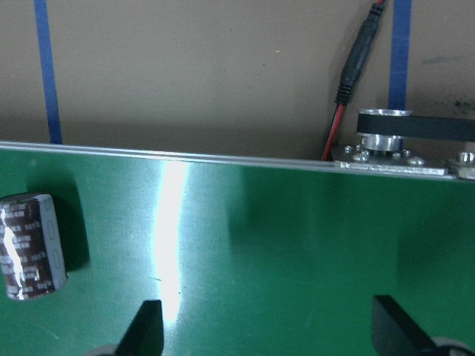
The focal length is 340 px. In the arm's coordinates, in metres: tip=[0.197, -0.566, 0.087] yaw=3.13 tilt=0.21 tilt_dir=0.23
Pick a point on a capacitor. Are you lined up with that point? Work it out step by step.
Capacitor: at (32, 261)
Going straight down, the gripper lands at: (270, 286)
Offset right in the image: about -0.123 m
Offset up in the image: about 0.014 m
Image right, in the arm's axes = (cos(yaw), sin(yaw)) = (cos(3.13), sin(3.13)) = (-1.000, 0.012)
Image up, in the arm's axes = (-sin(yaw), cos(yaw)) = (-0.012, -1.000)
Move = offset right * image right + offset up * image up = -0.123 * (-1.000, 0.012) + 0.014 * (-0.012, -1.000) = (0.123, -0.015) m
Target = tip + move = (0.197, -0.566) + (0.123, -0.015) = (0.320, -0.581) m
Distance to move = sqrt(0.123^2 + (-0.015)^2) = 0.124 m
Lined up (within 0.02 m)? 0.124 >= 0.02, so no
